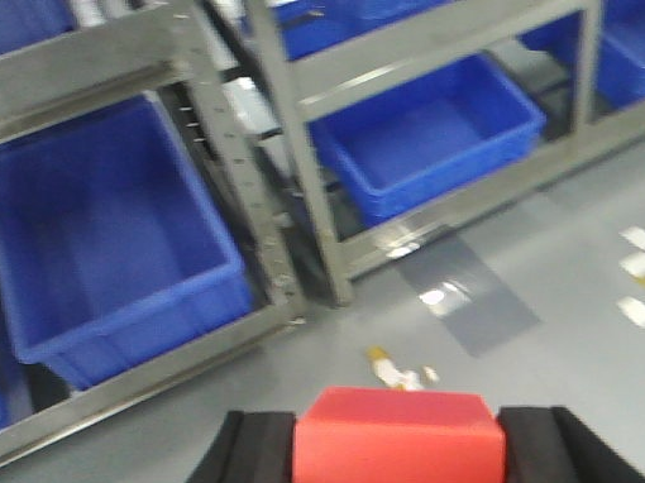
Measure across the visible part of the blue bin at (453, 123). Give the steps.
Real size: about 44.3 cm
Edge pixels: (339, 175), (522, 93)
Apparent size = sqrt((522 - 339)^2 + (175 - 93)^2) = 201 px
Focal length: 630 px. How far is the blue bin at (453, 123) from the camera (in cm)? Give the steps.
Depth = focal length * real size / apparent size = 630 * 44.3 / 201 = 138.9 cm
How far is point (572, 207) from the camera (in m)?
1.516
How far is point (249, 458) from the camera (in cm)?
10.2
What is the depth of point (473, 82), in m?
1.517
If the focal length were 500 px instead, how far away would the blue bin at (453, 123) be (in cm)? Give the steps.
Depth = focal length * real size / apparent size = 500 * 44.3 / 201 = 110.2 cm
